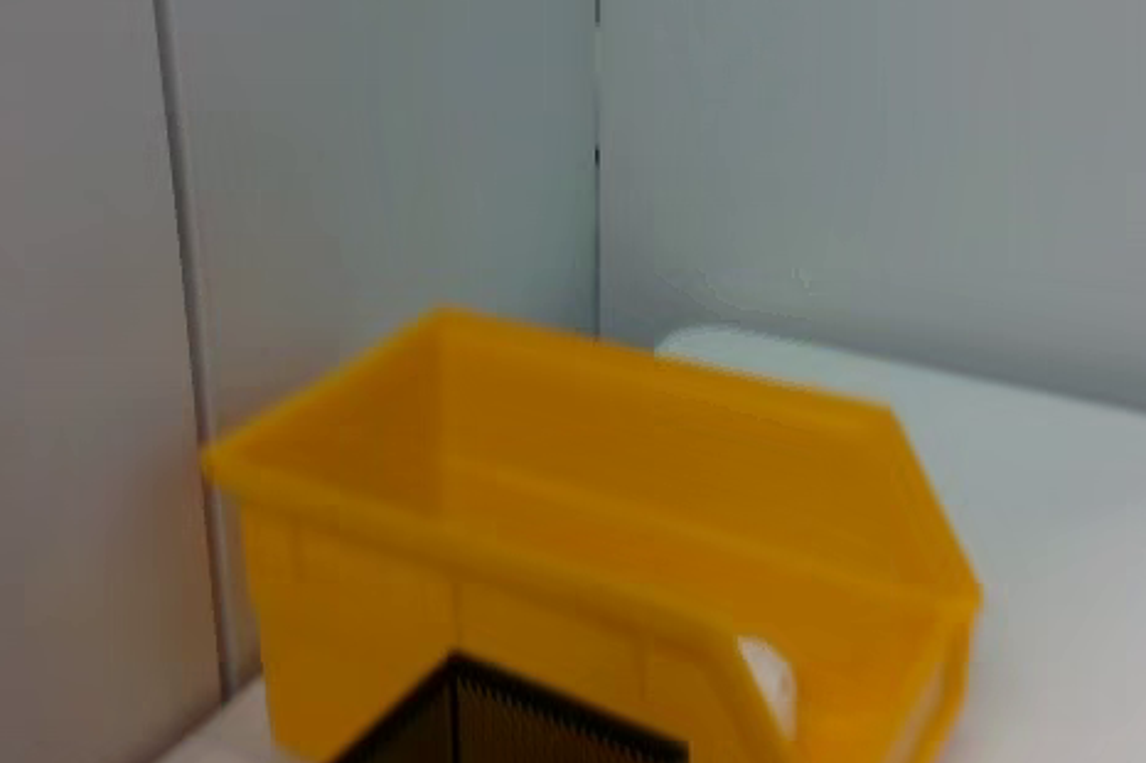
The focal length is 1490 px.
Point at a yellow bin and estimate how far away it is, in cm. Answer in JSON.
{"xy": [581, 513], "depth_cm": 56.3}
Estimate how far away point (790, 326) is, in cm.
86.2
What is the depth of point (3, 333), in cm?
44.4
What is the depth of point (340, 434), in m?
0.533
